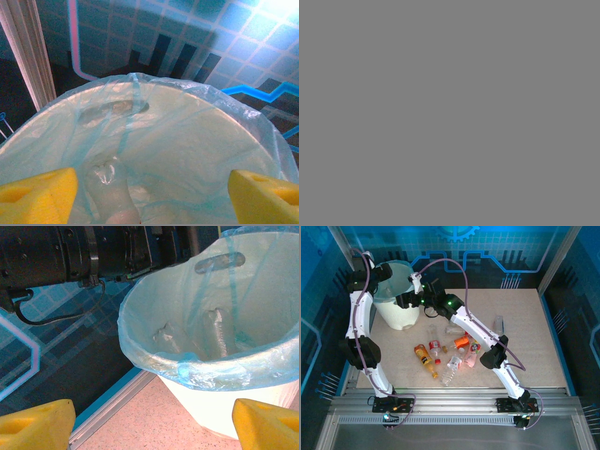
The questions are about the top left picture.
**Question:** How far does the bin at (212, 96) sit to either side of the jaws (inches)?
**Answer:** 2.7 to the right

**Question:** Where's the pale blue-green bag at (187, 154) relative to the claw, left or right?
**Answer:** right

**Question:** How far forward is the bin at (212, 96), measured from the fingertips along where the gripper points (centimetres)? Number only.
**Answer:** 12.8

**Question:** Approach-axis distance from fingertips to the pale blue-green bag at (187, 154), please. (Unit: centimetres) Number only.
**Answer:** 13.4

